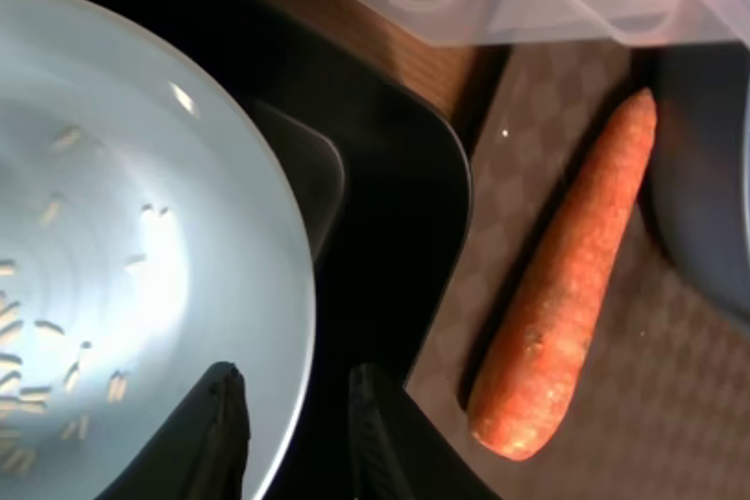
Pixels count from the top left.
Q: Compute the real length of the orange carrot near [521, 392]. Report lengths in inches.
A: 5.3 in
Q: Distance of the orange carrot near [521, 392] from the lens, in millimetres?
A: 183 mm
